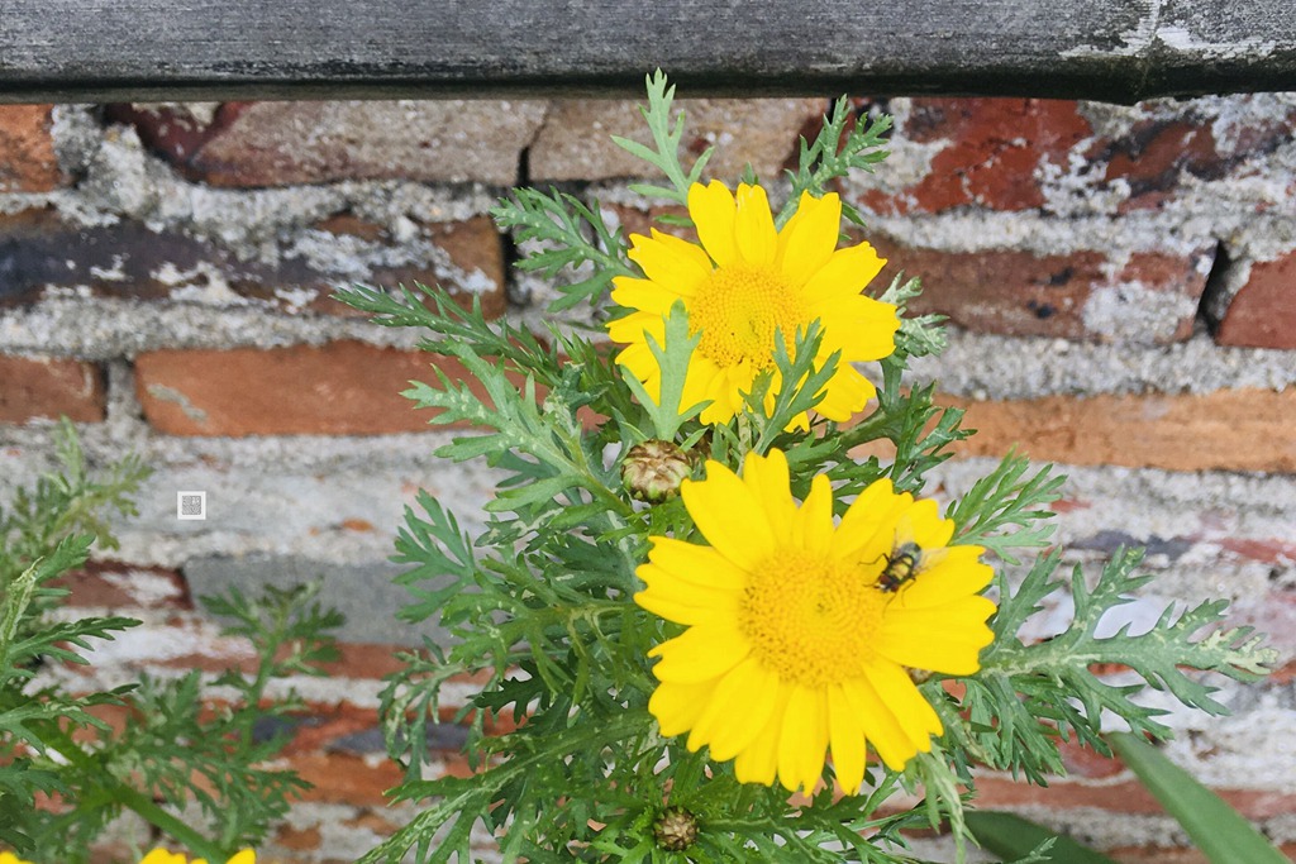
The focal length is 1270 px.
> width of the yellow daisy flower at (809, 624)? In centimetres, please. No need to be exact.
It measures about 6 cm.
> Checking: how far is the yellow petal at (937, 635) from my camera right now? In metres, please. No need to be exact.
0.22 m, roughly.
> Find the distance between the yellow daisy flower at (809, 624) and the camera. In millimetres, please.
Looks like 224 mm.
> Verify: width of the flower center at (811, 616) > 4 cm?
nope
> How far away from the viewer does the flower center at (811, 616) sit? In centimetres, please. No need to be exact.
It's about 23 cm away.
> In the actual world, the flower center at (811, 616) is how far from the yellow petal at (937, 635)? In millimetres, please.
approx 22 mm
